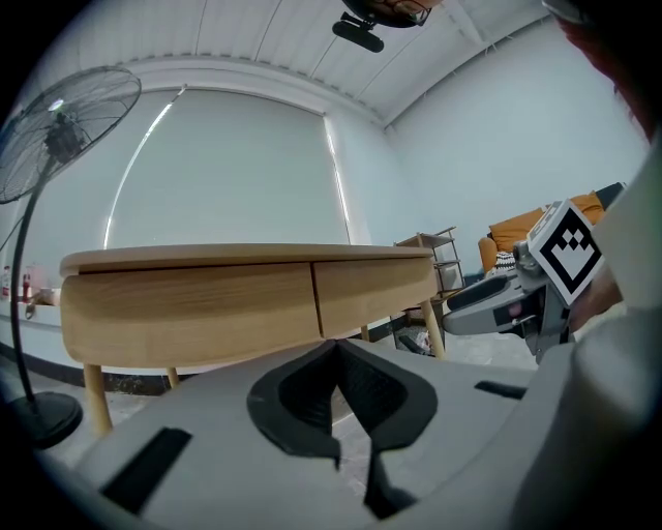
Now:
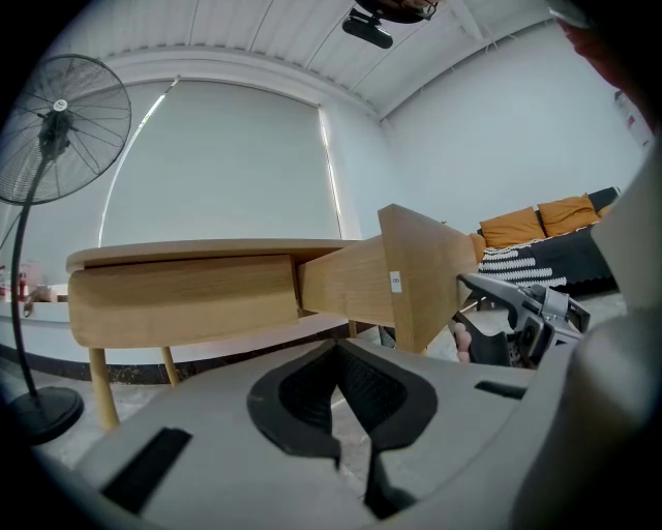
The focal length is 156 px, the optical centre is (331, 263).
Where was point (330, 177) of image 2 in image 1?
[337, 184]
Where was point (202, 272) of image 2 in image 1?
[208, 283]
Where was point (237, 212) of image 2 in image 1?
[244, 220]
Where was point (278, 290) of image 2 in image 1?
[297, 303]
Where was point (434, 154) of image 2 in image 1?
[440, 159]
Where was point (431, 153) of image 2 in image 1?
[437, 158]
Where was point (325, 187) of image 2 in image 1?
[332, 195]
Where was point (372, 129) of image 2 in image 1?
[377, 136]
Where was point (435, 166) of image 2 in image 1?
[441, 170]
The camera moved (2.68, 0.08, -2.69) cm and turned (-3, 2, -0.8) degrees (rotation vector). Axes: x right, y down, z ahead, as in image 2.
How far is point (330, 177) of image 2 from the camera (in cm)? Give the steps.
In image 1: (337, 184)
Lens distortion: too large to triangulate
Estimated depth ~ 137.1 cm
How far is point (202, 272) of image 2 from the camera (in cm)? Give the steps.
In image 1: (208, 283)
Lens distortion: too large to triangulate
Estimated depth ~ 17.9 cm
